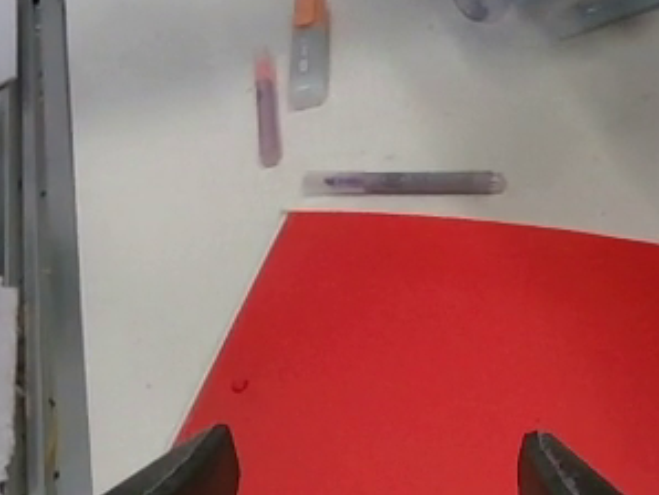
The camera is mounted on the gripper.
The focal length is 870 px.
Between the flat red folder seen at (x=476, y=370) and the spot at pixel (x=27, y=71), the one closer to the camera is the flat red folder seen at (x=476, y=370).
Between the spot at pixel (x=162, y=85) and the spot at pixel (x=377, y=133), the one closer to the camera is the spot at pixel (x=377, y=133).
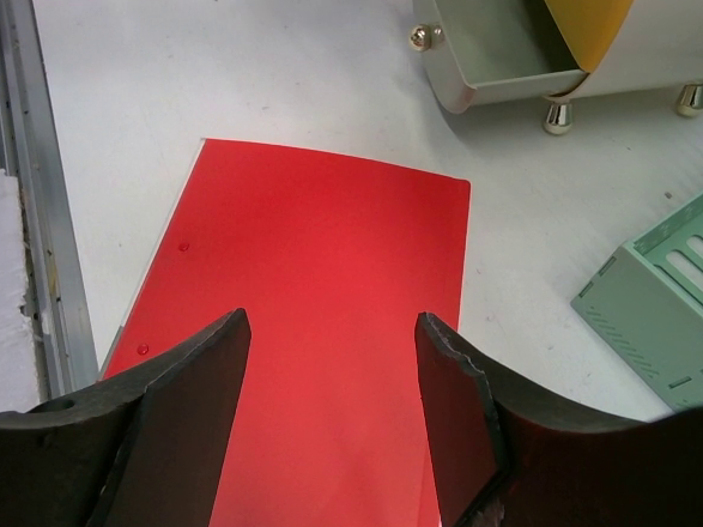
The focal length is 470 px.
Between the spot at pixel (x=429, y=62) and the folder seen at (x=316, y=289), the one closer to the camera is the folder seen at (x=316, y=289).
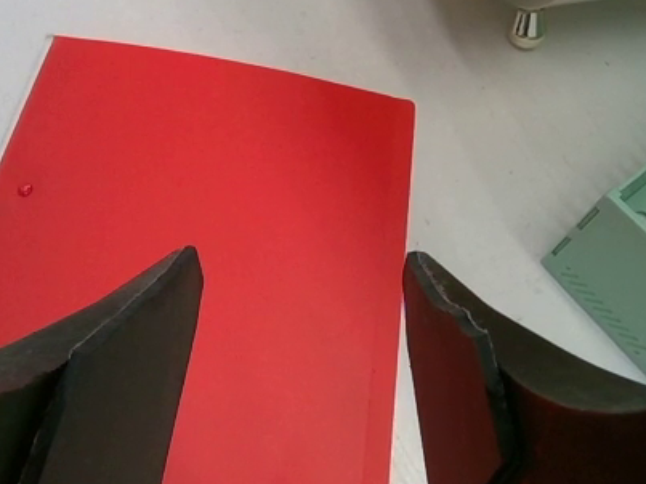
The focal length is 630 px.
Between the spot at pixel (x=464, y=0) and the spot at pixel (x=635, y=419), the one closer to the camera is the spot at pixel (x=635, y=419).
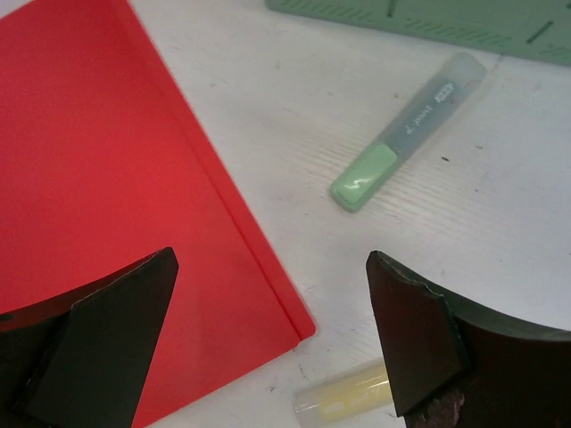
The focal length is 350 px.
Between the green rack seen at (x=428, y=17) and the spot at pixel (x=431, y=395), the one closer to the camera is the spot at pixel (x=431, y=395).
